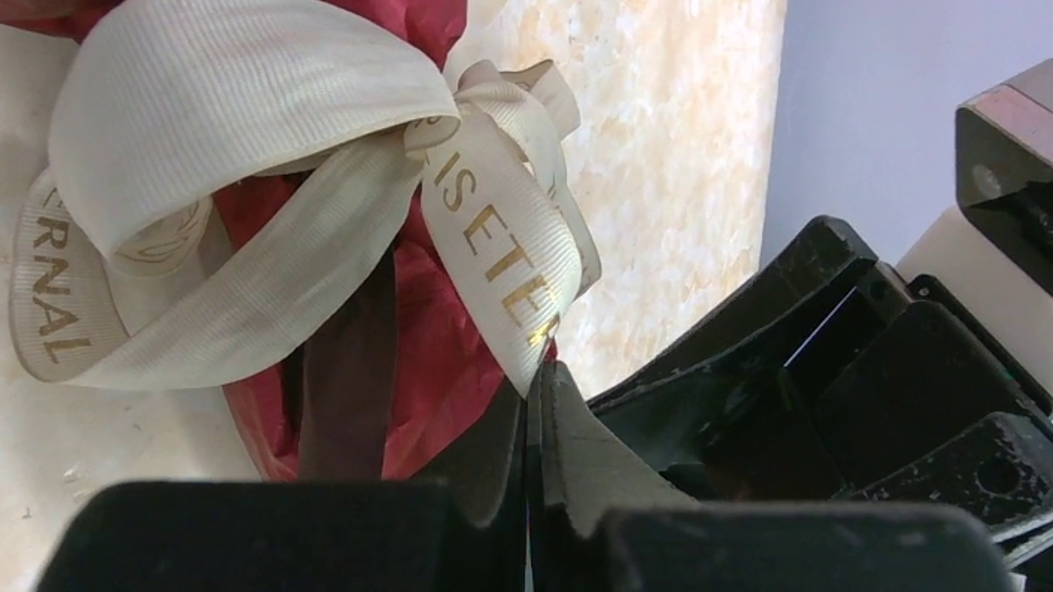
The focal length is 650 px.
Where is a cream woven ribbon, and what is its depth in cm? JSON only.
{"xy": [236, 82], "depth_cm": 8.2}
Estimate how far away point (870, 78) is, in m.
0.599
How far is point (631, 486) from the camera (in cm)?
8.0
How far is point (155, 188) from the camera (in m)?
0.080
